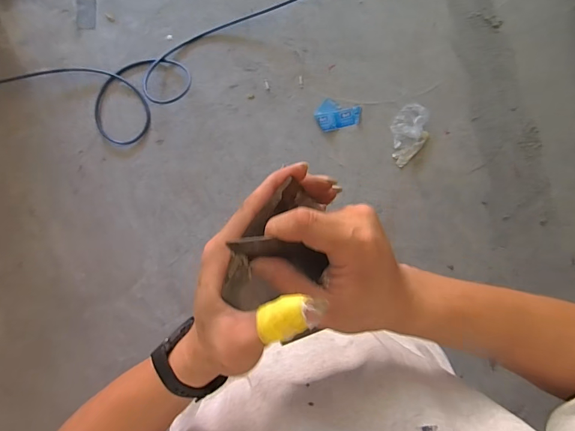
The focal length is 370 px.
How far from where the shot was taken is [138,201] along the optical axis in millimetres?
1452

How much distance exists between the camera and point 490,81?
1.344 m

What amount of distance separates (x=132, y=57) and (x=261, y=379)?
1.386 meters

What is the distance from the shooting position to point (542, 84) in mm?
1352

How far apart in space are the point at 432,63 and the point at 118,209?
1308mm

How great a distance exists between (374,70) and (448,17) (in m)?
0.320

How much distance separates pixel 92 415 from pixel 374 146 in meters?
1.231

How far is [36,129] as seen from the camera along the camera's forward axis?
4.600 feet

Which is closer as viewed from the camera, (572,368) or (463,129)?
(572,368)

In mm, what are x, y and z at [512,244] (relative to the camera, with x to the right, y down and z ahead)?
(846, 110, 1384)

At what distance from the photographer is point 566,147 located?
1.372 meters

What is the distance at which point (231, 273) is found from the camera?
25.0 centimetres

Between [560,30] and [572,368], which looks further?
[560,30]

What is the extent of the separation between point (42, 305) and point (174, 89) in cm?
95.3

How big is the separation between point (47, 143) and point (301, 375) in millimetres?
1465

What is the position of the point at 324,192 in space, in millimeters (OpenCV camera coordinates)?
(27, -17, 265)

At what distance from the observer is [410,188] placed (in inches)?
51.65

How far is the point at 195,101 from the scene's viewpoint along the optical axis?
1.352m

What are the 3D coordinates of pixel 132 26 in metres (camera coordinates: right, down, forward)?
(-0.580, -0.711, 1.381)

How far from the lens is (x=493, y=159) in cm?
135.5
